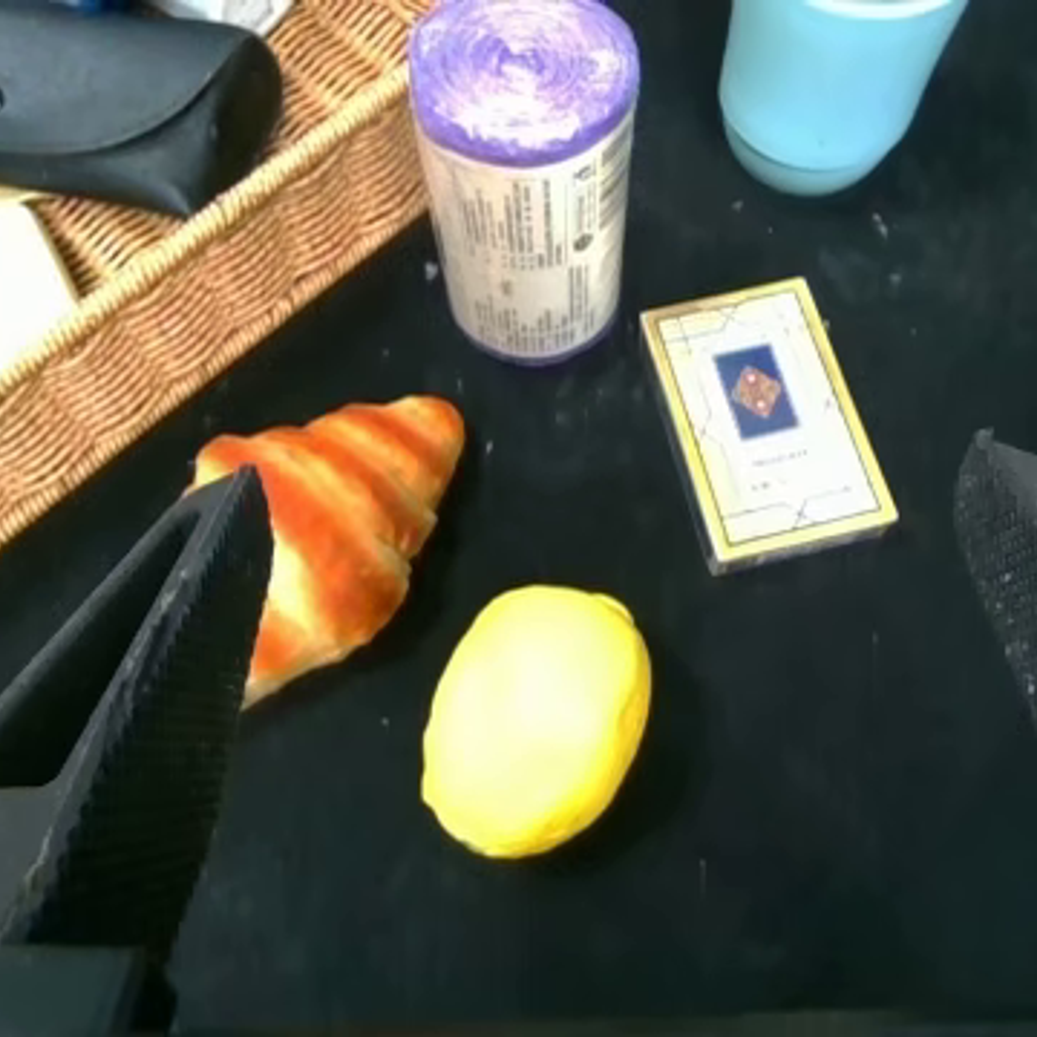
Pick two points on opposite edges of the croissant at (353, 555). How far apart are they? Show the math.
True size ≈ 7.3 cm
Edges: (319, 418), (373, 633)
Size in pixels = √((373 − 319)² + (633 − 418)²) = 222 px
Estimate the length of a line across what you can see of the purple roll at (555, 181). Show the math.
True size ≈ 5.8 cm
Edges: (427, 181), (626, 181)
Size in pixels = 626 − 427 = 199 px
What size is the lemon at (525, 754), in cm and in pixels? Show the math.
True size ≈ 7.5 cm
Edges: (492, 854), (579, 591)
Size in pixels = √((579 − 492)² + (854 − 591)²) = 277 px
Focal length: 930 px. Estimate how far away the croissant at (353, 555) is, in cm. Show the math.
Distance from the camera = focal length × true size ÷ size in pixels = 930 × 7.3 ÷ 222 = 30.6 cm
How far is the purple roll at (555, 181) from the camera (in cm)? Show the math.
Distance from the camera = focal length × true size ÷ size in pixels = 930 × 5.8 ÷ 199 = 27.1 cm
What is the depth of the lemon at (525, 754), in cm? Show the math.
Distance from the camera = focal length × true size ÷ size in pixels = 930 × 7.5 ÷ 277 = 25.2 cm
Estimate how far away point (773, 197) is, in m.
0.373
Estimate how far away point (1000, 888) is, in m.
0.276
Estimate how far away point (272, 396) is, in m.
0.349
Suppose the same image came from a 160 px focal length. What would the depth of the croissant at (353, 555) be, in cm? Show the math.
Distance from the camera = focal length × true size ÷ size in pixels = 160 × 7.3 ÷ 222 = 5.3 cm
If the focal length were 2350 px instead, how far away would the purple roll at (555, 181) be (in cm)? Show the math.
Distance from the camera = focal length × true size ÷ size in pixels = 2350 × 5.8 ÷ 199 = 68.5 cm
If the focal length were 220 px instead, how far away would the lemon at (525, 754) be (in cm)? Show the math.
Distance from the camera = focal length × true size ÷ size in pixels = 220 × 7.5 ÷ 277 = 6.0 cm
